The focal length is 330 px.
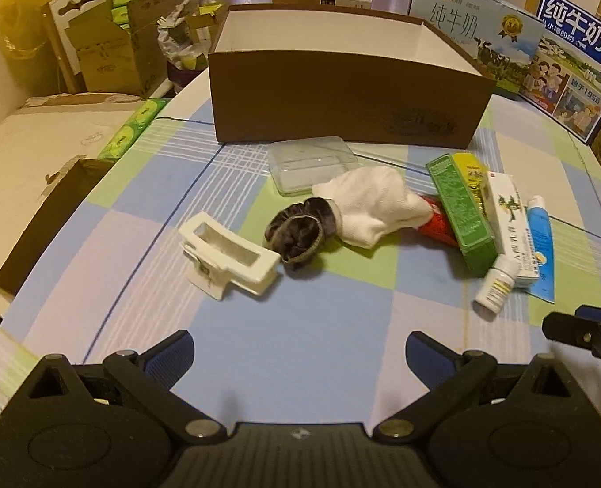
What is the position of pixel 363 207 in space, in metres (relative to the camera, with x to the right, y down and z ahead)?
(0.055, -0.032, 0.284)

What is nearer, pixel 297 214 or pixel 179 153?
pixel 297 214

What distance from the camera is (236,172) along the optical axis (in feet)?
1.150

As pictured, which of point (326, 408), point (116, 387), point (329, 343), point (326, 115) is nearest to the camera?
point (116, 387)

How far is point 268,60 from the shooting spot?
29.6cm

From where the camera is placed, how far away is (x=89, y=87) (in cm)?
97.1

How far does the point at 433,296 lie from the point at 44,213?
677 millimetres

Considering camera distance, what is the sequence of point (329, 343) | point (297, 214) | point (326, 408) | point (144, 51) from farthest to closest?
point (144, 51), point (297, 214), point (329, 343), point (326, 408)

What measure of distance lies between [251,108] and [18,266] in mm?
523

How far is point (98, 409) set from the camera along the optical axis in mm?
57

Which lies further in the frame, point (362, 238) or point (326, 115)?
point (326, 115)

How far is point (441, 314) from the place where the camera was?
260 millimetres

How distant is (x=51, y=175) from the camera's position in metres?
0.740

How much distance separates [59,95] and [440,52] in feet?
4.565

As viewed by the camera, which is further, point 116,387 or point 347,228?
point 347,228

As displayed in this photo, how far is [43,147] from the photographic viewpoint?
824mm

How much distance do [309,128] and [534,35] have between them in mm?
520

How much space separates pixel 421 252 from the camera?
29.8 cm

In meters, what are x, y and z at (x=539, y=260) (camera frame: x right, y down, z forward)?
(0.265, 0.016, 0.296)

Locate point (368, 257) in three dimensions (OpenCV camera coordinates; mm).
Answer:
(61, 12, 291)

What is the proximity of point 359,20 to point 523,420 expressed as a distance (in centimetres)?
59.0

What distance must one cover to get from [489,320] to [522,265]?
0.063 m

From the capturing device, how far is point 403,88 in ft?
1.091
